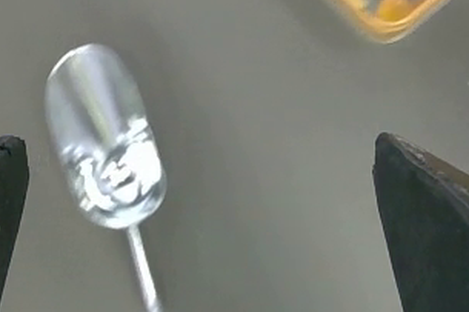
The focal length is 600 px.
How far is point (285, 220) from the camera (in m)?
0.390
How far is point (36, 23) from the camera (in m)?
0.449
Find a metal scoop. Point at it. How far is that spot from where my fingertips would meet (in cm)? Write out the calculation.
Where the fingertips would meet: at (197, 150), depth ≈ 14.9 cm
Metal scoop: at (96, 109), depth ≈ 37.4 cm
Forward = object depth - fingertip depth = 37.4 - 14.9 = 22.5 cm
Right of the fingertips ≈ -6.2 cm
Down from the fingertips ≈ 0.4 cm
Straight-line distance = √(forward² + right² + down²) = √(22.5² + (-6.2)² + 0.4²) = 23.3 cm
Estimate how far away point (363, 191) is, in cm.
38.1
